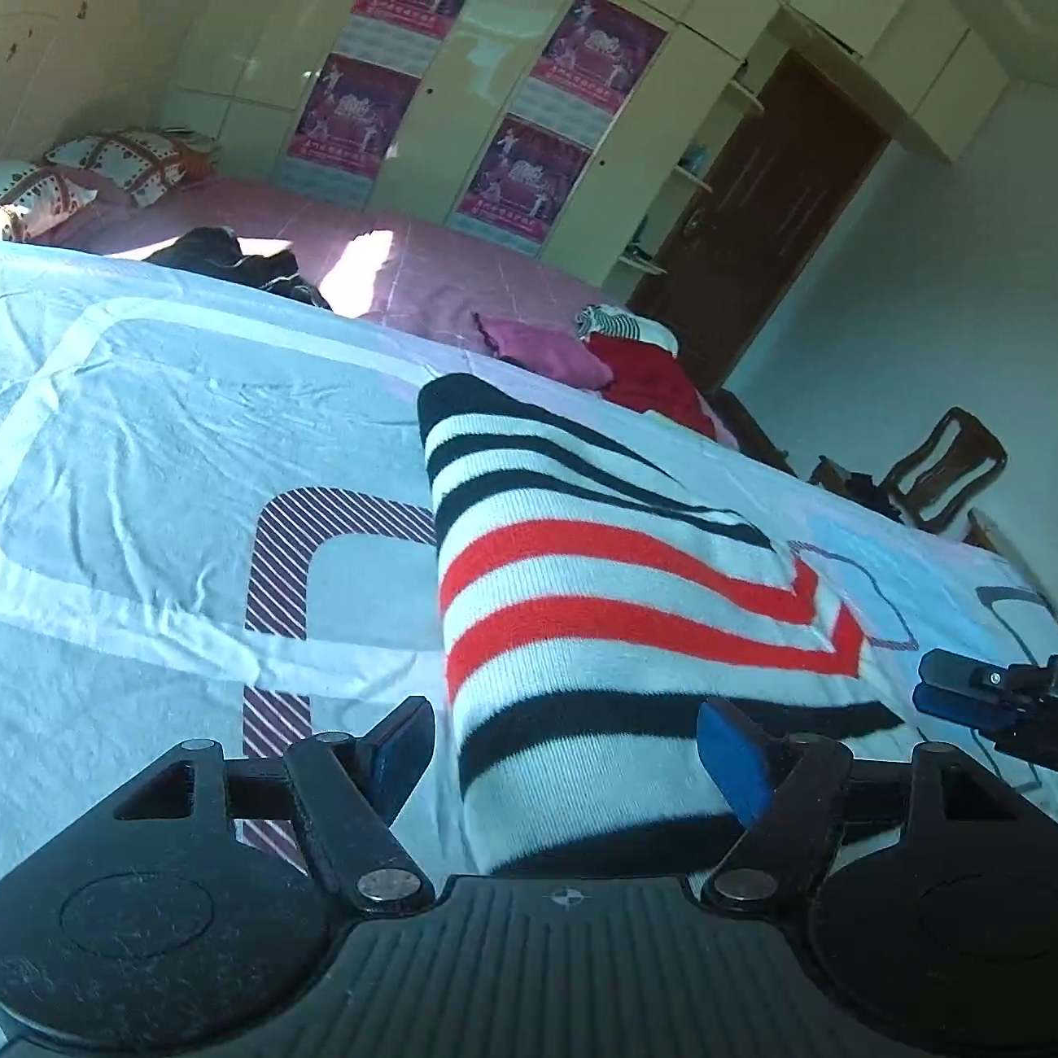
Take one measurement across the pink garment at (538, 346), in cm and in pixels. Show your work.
Physical span ≈ 30.3 cm
Edge pixels: (473, 322), (612, 373)
Span in pixels = sqrt((612 - 473)^2 + (373 - 322)^2) = 148 px
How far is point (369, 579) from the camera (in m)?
0.236
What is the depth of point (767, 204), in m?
2.726
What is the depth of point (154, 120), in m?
1.389
